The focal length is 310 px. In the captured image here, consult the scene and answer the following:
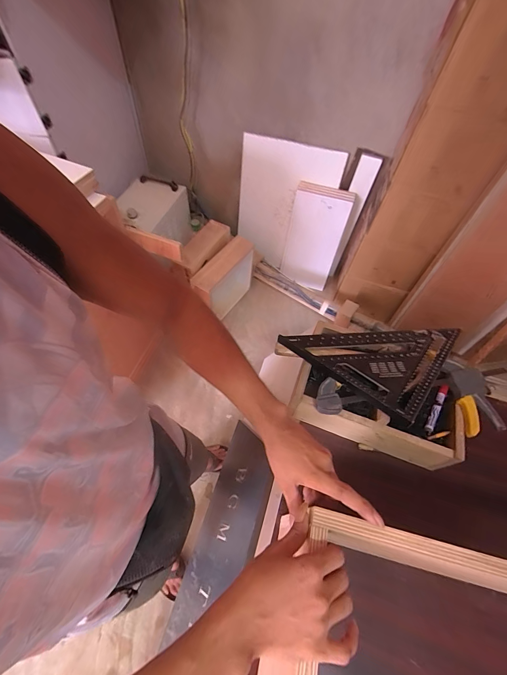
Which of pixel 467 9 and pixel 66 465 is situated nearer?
pixel 66 465

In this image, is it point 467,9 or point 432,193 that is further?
point 432,193

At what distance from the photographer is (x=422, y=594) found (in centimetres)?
55.9

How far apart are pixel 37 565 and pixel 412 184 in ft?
4.617

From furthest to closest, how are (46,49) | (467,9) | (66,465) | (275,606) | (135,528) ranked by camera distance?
(46,49) > (467,9) > (135,528) > (275,606) > (66,465)

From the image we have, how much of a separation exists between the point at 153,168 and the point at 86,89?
42.6 cm

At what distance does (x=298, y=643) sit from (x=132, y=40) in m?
1.868

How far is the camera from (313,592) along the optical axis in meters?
0.302

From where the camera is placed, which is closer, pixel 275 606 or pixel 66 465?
pixel 66 465

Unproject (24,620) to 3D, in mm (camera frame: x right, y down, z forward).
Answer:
(-169, 209, 225)

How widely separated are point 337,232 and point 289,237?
0.884 feet

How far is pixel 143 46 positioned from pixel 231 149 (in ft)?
1.657

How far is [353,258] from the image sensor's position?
158.4 centimetres

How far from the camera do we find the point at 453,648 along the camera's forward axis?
0.522 m

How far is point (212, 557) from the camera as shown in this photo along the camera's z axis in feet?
2.436

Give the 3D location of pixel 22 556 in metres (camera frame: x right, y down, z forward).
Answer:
(-0.161, 0.153, 0.214)

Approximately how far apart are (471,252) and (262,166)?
3.279 ft

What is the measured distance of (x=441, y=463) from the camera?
2.047 ft

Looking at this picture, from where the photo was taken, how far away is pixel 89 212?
27.2cm

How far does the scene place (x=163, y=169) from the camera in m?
1.674

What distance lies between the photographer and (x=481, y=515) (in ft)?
1.954

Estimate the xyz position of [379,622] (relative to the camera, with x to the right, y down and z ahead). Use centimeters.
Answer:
(22.0, 49.9, 53.4)

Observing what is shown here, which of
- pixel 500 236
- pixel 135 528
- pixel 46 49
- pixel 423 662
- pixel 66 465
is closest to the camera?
pixel 66 465
